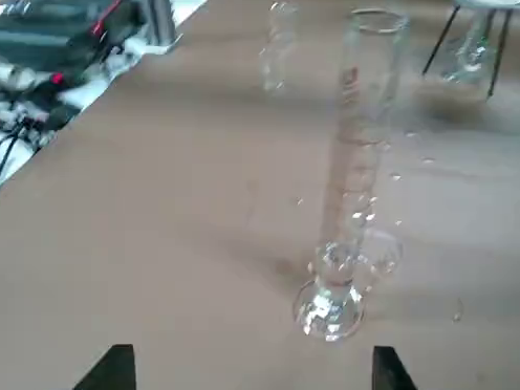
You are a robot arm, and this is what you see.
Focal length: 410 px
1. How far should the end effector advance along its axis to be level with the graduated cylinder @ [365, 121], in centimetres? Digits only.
7.9
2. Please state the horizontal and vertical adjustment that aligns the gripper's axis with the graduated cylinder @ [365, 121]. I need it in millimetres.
55 right and 95 up
